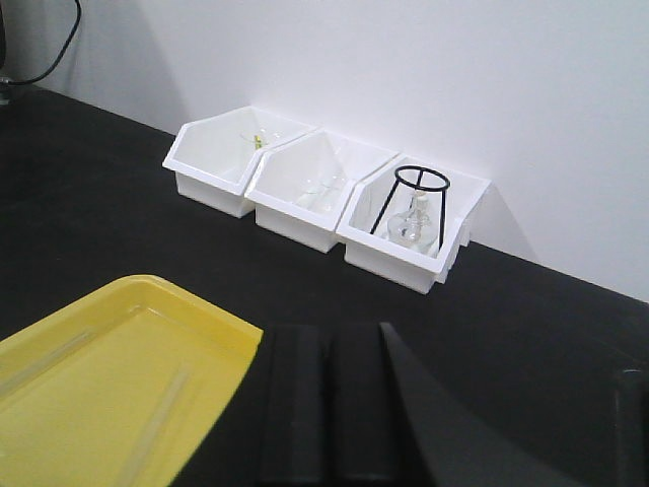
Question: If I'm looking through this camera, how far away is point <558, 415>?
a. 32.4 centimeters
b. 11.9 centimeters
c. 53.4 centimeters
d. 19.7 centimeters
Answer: c

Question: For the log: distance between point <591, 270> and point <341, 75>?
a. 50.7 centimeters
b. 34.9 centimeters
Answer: a

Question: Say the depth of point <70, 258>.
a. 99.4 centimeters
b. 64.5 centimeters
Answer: b

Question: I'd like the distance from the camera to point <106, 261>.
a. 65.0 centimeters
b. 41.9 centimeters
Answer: a

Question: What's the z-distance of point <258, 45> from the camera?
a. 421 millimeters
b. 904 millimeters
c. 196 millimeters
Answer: b

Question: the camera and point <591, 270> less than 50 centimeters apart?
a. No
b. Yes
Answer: a

